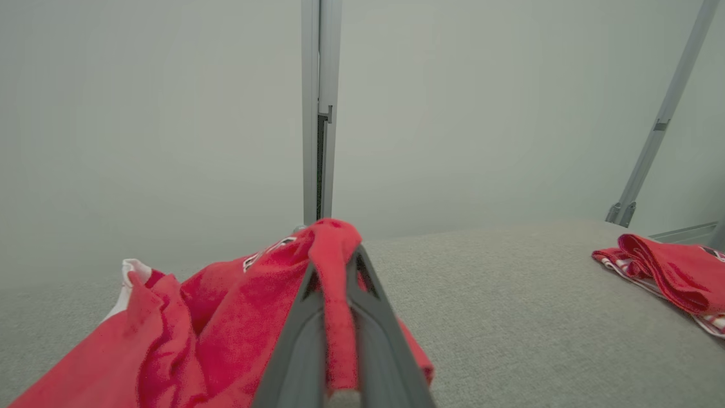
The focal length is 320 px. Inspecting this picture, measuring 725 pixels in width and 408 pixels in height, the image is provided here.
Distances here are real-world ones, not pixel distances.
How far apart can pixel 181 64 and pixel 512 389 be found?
64.2 cm

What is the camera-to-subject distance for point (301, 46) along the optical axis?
1.952 ft

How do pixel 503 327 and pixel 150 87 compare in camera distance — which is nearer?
pixel 503 327

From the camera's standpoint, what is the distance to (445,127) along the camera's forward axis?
0.763m

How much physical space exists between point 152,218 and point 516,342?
659mm

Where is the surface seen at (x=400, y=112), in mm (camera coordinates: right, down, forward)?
(83, -200, 710)

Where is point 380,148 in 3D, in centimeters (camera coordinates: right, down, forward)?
(4.1, -12.5, 72.8)

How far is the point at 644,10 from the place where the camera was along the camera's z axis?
82.1 centimetres

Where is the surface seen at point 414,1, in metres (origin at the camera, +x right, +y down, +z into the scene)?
(0.100, -0.386, 0.630)

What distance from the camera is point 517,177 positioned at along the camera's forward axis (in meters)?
0.907

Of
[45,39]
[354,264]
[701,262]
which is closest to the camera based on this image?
[354,264]

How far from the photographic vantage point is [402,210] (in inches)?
32.27

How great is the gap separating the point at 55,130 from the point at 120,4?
234mm

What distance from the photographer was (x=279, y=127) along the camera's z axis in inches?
25.04

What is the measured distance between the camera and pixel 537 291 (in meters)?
0.343

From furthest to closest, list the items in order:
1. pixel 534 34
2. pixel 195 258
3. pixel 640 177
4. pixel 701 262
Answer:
pixel 640 177 > pixel 534 34 > pixel 195 258 > pixel 701 262

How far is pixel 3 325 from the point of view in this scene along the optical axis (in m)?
0.252

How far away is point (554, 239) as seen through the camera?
19.22 inches

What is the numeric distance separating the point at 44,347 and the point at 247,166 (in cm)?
45.7

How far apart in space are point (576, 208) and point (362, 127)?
79.9 cm

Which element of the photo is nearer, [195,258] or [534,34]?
[195,258]

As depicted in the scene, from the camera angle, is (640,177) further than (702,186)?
No

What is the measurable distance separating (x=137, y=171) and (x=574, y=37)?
1003 mm
